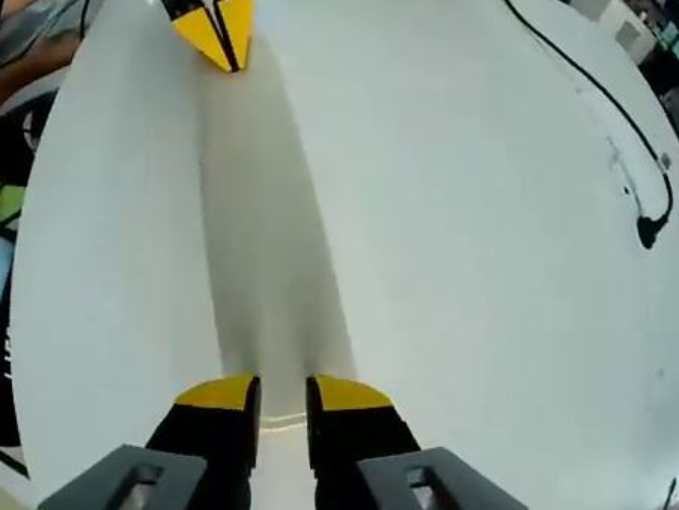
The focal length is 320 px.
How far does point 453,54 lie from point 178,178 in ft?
0.866

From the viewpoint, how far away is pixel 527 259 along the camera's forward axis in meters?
0.194

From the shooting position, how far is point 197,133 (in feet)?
0.590

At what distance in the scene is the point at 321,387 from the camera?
99 mm

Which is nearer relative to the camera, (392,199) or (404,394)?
(404,394)

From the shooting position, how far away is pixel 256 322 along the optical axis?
155 millimetres

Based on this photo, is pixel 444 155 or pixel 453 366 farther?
pixel 444 155

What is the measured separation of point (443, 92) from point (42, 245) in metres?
0.319

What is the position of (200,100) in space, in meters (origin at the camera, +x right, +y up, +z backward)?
(-0.094, 0.109, -0.187)

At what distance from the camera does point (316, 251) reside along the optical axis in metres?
0.171

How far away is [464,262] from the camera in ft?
0.605

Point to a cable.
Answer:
[595,81]

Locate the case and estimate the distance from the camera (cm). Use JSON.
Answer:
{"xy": [267, 235], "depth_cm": 16.8}

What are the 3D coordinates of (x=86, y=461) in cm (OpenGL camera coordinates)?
(-14.1, -13.1, -11.3)

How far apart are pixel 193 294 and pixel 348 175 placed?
0.370 ft

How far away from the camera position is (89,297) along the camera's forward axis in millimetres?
141

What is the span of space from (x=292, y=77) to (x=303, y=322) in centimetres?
17.0

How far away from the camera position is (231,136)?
0.182 m
